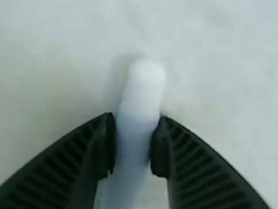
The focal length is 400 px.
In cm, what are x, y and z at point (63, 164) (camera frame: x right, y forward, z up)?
(-1.9, 10.5, -1.5)

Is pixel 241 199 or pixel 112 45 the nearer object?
pixel 241 199

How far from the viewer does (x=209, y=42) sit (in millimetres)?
115

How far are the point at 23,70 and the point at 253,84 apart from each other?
0.071 metres

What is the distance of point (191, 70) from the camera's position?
12.0cm

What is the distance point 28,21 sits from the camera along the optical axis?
119 millimetres

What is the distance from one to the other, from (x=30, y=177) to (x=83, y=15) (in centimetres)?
4.7

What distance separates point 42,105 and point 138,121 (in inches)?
1.24

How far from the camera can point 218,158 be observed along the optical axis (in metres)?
0.106

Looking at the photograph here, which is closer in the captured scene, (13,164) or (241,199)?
(241,199)

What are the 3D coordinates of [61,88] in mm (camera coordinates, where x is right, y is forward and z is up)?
(-24, 127, 5)

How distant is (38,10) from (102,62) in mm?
24

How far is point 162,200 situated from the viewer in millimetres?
144

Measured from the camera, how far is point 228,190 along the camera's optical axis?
98 mm

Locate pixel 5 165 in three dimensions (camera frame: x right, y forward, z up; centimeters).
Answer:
(-4.6, 14.1, -2.1)

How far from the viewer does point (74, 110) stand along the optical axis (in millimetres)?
129

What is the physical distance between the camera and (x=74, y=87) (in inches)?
4.96

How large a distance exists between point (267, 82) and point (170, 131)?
0.032m

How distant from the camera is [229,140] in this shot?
0.128 m
